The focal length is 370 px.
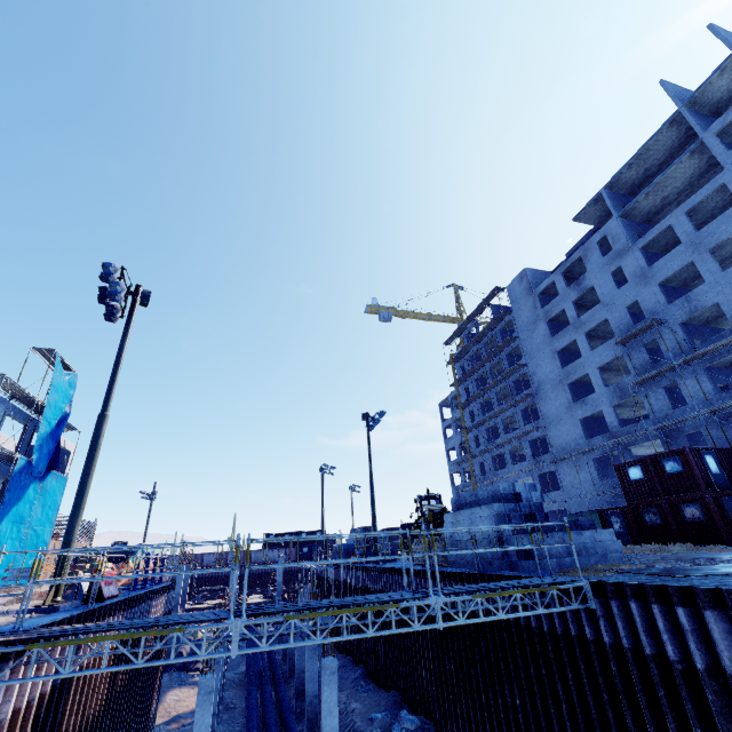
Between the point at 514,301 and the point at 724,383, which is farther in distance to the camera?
the point at 514,301

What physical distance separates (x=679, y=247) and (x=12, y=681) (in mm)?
41705

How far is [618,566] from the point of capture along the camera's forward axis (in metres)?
10.0

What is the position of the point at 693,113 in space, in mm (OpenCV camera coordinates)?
(27097, -20855, 30266)

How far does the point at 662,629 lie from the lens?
7211mm

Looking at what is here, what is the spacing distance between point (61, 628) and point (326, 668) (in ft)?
42.9

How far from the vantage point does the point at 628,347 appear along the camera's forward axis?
3322 cm

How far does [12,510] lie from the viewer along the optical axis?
24000 millimetres

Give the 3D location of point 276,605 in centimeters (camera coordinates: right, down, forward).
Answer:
(-190, 507, 774)

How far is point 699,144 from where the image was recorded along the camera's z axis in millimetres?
29203

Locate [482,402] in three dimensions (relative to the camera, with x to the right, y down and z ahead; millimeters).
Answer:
(17366, 5389, 54750)

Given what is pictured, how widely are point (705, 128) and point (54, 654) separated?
4735 centimetres

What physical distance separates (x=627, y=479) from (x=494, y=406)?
26855mm

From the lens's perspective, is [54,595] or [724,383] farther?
[724,383]

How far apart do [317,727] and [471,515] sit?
47.5ft

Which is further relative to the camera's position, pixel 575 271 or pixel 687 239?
pixel 575 271

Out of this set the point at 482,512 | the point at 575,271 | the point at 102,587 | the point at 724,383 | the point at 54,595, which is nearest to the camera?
the point at 54,595

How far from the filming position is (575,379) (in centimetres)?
3856

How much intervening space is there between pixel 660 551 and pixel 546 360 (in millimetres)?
27915

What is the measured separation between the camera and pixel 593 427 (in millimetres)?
38375

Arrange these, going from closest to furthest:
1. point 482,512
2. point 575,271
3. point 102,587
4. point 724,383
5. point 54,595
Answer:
point 54,595, point 102,587, point 482,512, point 724,383, point 575,271

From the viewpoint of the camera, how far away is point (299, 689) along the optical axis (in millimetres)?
23000

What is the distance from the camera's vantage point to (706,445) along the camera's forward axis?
99.5ft
